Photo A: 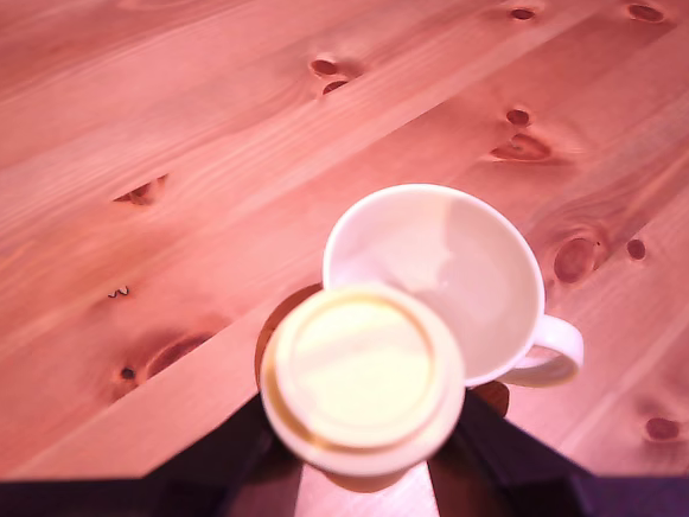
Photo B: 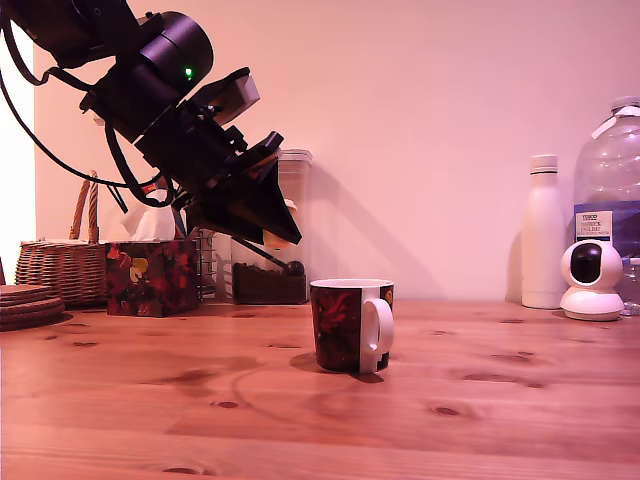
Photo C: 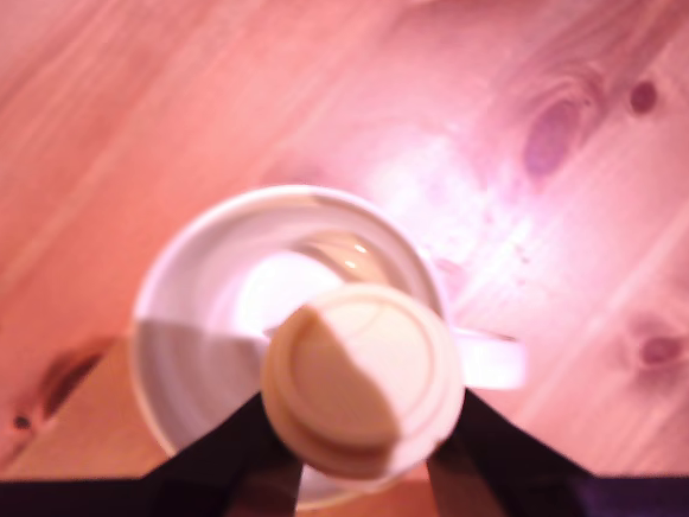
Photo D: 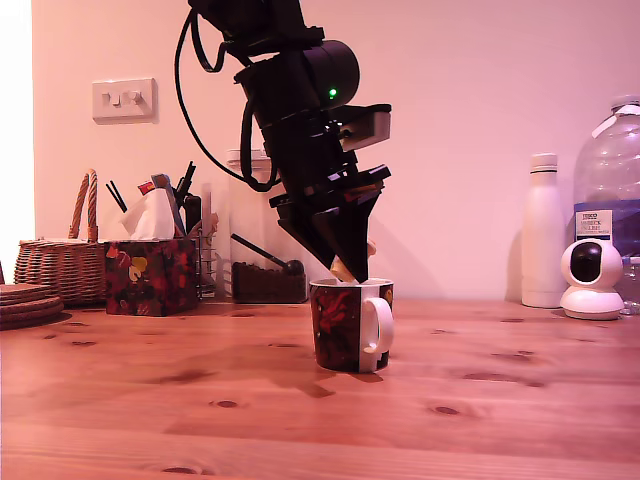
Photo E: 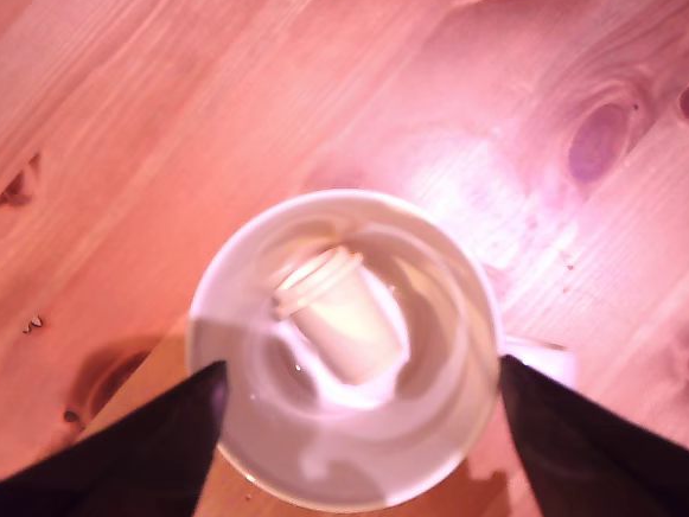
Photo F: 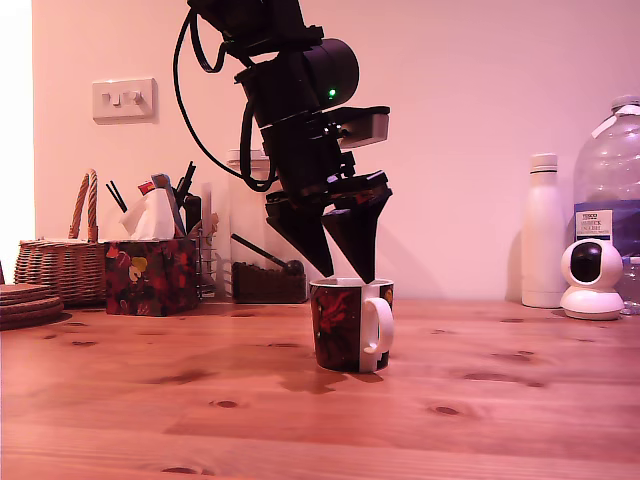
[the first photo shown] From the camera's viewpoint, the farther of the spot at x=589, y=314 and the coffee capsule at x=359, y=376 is the spot at x=589, y=314.
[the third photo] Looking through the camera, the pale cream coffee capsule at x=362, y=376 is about 0.08 meters away.
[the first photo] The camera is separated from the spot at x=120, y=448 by 0.22 meters.
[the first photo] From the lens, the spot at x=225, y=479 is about 0.08 meters away.
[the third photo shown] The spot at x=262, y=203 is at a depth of 0.14 meters.
